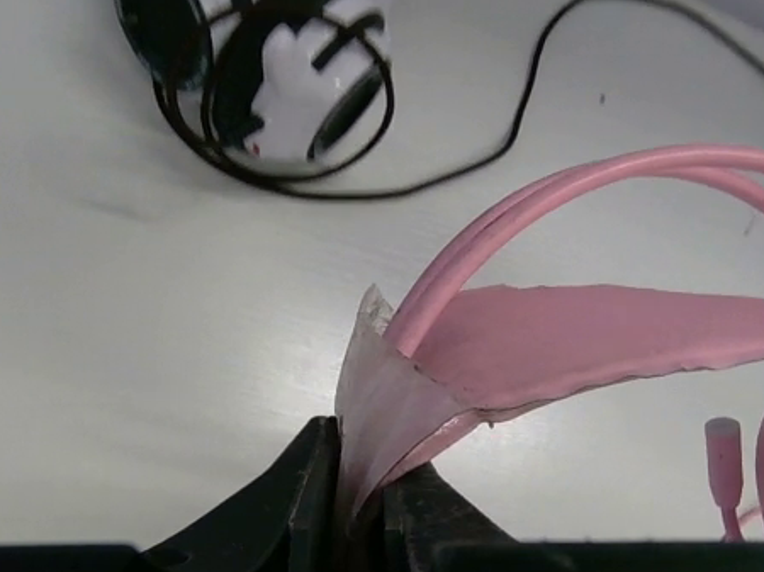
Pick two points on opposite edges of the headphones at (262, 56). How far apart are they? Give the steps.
Physical size: about 13.0 cm
Edges: (136, 56), (387, 56)
Size in pixels = 387 - 136 = 251 px
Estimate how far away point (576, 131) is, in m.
0.459
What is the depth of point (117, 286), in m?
0.336
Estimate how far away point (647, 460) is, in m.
0.420
